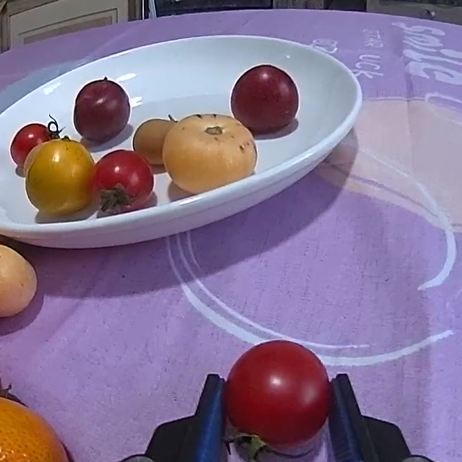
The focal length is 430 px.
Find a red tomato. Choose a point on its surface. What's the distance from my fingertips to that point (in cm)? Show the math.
Where the fingertips would meet: pixel (278, 400), depth ≈ 12.9 cm
Red tomato: pixel (279, 392), depth ≈ 11.1 cm
Forward = object depth − fingertip depth = 11.1 − 12.9 = -1.8 cm
Right of the fingertips ≈ 0.0 cm
Down from the fingertips ≈ -0.8 cm
Straight-line distance = √(forward² + right² + down²) = √((-1.8)² + 0.0² + (-0.8)²) = 2.0 cm
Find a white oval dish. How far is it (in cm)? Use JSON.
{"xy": [172, 63], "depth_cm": 31.6}
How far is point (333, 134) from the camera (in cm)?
18.4
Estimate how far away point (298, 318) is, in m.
0.16
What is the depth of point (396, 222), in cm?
19.9
